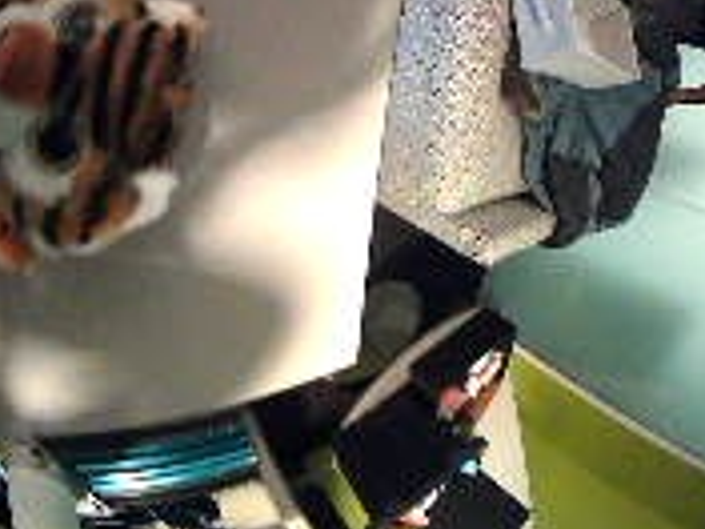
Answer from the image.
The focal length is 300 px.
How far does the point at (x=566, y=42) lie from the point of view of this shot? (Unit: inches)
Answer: 15.5 inches
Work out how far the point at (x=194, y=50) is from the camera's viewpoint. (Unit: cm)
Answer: 10.2 centimetres
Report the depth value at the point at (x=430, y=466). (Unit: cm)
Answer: 70.2 centimetres
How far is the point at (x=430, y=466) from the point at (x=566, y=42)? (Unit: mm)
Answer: 1053 millimetres
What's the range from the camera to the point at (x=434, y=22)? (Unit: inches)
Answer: 21.9 inches
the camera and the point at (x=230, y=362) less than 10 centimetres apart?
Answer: no
